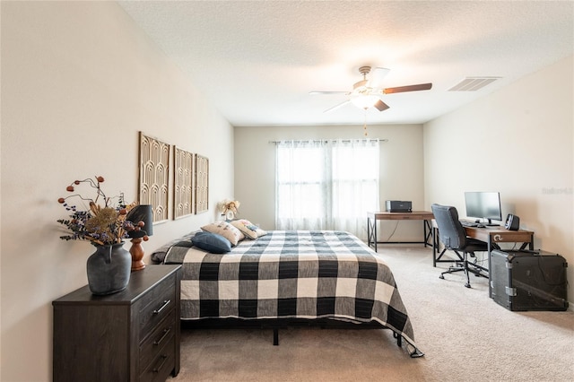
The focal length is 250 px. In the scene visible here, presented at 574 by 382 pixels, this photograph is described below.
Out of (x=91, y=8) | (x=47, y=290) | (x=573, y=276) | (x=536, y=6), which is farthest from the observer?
(x=573, y=276)

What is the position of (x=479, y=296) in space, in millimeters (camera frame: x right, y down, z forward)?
(2260, 1238, 2947)

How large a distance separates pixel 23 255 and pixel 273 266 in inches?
58.9

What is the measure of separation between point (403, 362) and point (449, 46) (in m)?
2.77

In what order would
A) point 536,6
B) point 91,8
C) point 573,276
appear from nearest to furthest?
1. point 91,8
2. point 536,6
3. point 573,276

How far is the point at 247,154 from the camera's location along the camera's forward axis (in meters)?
5.48

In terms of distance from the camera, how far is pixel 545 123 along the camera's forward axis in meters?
2.85

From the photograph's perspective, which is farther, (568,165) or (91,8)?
(568,165)

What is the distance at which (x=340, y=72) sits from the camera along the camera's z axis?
2.89 metres

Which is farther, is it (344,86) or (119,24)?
(344,86)

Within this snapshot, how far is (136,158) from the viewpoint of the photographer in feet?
6.68

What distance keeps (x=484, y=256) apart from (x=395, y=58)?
3.25 meters

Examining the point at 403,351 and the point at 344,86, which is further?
the point at 344,86

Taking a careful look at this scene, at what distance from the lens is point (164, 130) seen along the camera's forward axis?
8.13 feet

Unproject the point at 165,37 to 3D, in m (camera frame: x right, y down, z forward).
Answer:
(-1.08, -1.37, 2.23)

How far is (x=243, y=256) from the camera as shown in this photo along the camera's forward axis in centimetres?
221

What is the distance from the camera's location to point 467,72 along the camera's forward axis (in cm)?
294

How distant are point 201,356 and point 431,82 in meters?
3.87

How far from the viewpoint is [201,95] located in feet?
11.4

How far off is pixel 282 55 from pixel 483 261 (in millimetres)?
4103

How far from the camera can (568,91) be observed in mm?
2625

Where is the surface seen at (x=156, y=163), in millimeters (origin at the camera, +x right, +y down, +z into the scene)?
(-1205, -253, 2316)

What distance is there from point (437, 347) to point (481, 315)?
3.02 ft
